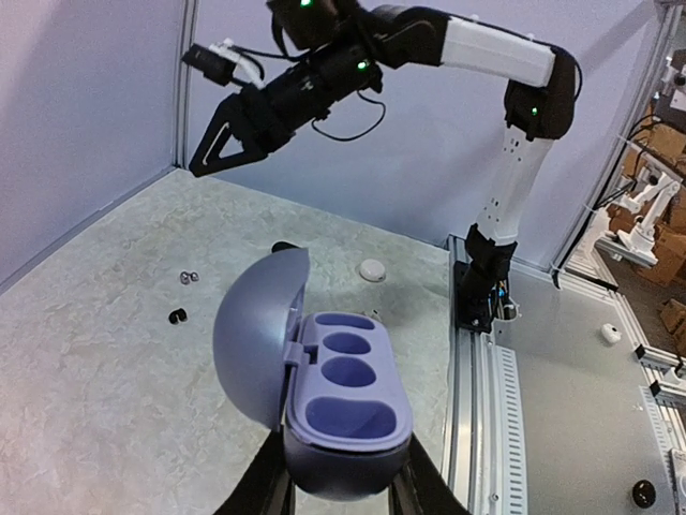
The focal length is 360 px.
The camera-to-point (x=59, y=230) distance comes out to 56.1 cm.
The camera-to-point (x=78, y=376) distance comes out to 36.6 cm.
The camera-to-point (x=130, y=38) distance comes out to 56.3 cm.
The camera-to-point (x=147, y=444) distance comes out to 33.0 cm.
